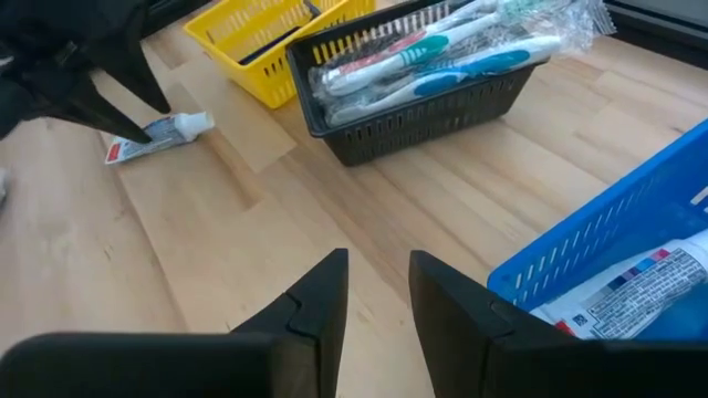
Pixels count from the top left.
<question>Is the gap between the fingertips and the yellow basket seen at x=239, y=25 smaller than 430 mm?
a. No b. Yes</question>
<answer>b. Yes</answer>
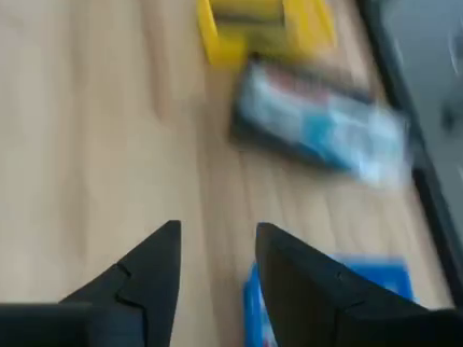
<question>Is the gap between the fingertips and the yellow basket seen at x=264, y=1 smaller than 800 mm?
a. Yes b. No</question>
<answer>a. Yes</answer>
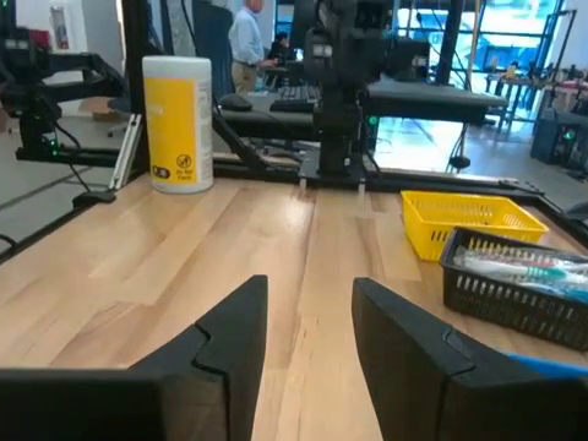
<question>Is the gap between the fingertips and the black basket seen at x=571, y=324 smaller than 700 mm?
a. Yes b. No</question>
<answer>a. Yes</answer>
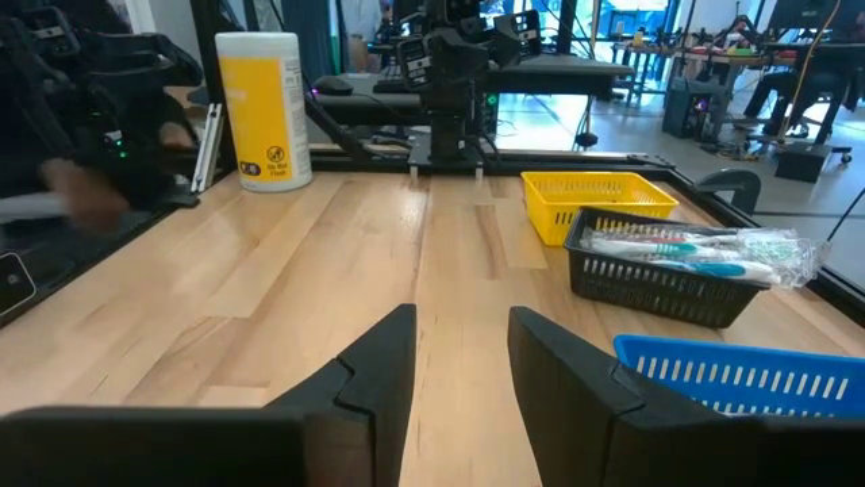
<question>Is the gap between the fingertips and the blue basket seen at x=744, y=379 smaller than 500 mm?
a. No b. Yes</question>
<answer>b. Yes</answer>
